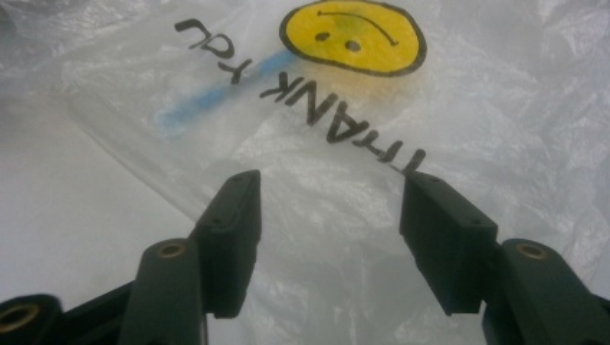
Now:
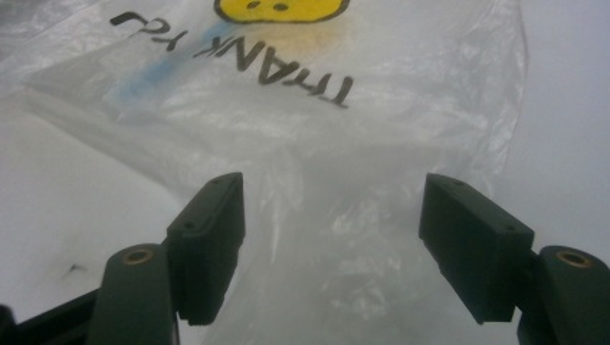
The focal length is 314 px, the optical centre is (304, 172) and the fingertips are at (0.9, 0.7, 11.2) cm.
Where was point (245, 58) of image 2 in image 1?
[316, 108]
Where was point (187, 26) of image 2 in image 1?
[251, 53]
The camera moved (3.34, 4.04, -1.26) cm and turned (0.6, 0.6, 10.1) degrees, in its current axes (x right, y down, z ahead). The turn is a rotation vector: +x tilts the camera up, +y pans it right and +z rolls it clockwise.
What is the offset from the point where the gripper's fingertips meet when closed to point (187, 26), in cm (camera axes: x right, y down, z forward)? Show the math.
Match in image 1: (251, 53)
Lens distortion: small
With the camera's turn undone = (251, 53) rotated by (-0.6, -0.6, -10.1) degrees = (228, 68)
Parallax in y = 68 - 26 = 42 px
Pixels from centre = 68 - 172 = -104 px
Depth = (focal length × move down - pixels from centre × move ahead) / parallax = (314 × 4.04 - (-104) × (-1.26)) / 42 = (1268.56 - 131.04) / 42 = 1137.52 / 42 = 27.1 cm
Right of the camera = (x - centre x) × depth / focal length = (187 - 304) × 27.1 / 314 = -10.1 cm
Down from the camera = (y - centre y) × depth / focal length = (26 - 172) × 27.1 / 314 = -12.6 cm
Offset = (right, down, depth) - fingertips = (-10.1, -12.6, 27.1) - (0.9, 0.7, 11.2) = (-11.0, -13.3, 15.9) cm
Would the fingertips close on that exact spot? no
